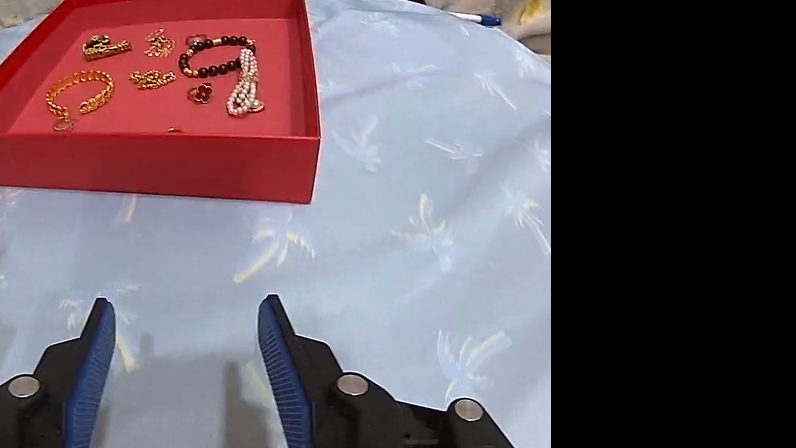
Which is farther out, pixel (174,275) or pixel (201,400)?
pixel (174,275)
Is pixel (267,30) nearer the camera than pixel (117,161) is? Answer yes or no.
No.
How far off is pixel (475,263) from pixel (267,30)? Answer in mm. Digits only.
276
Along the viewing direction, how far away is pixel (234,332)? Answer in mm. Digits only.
175
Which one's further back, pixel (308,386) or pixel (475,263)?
pixel (475,263)
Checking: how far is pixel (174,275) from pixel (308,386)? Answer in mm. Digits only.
125
